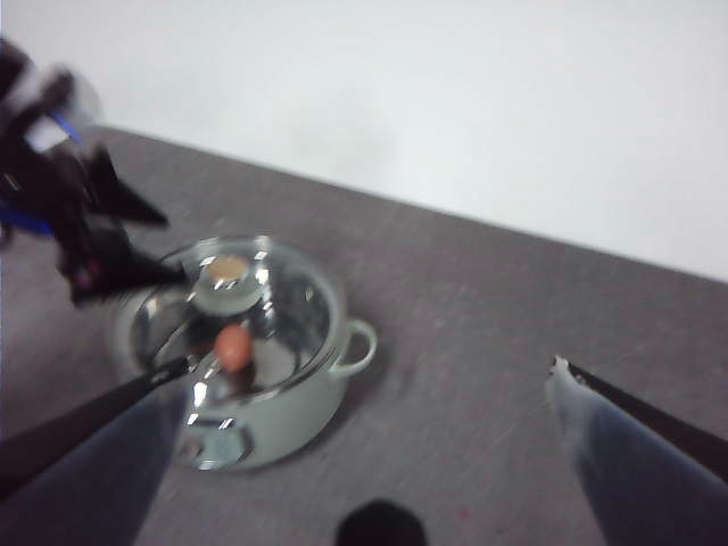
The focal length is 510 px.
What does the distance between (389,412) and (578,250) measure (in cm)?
46.1

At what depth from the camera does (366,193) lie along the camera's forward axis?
95.5 cm

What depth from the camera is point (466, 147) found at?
33.33 inches

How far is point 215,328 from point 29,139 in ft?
1.065

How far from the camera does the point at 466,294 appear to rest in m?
0.773

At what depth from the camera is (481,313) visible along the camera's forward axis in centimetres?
74.8

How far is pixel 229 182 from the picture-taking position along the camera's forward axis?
0.948 m

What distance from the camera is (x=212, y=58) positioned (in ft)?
2.957

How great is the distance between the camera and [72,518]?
0.083 meters

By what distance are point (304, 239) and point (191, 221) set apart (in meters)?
0.191

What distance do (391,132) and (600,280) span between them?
41.8cm

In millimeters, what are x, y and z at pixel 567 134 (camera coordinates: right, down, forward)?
(293, -207, 778)

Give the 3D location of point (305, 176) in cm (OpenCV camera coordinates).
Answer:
(-13.0, -18.2, 98.4)

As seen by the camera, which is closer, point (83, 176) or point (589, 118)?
point (83, 176)

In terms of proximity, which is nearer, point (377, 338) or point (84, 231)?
point (84, 231)

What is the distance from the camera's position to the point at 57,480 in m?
0.079

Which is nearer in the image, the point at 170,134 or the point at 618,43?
the point at 618,43

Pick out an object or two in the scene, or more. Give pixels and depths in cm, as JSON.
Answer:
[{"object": "pot", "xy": [284, 398], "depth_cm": 47.6}, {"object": "egg", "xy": [233, 345], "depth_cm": 53.9}]
